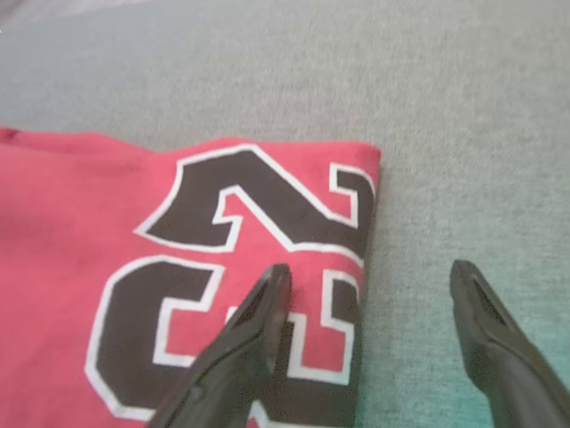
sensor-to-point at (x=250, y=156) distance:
6 inches
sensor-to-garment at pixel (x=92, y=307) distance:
4 inches
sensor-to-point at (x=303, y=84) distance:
8 inches
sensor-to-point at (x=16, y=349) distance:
5 inches
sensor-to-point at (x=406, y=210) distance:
6 inches
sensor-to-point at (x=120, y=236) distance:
5 inches
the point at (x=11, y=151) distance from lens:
6 inches
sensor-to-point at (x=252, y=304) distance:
4 inches
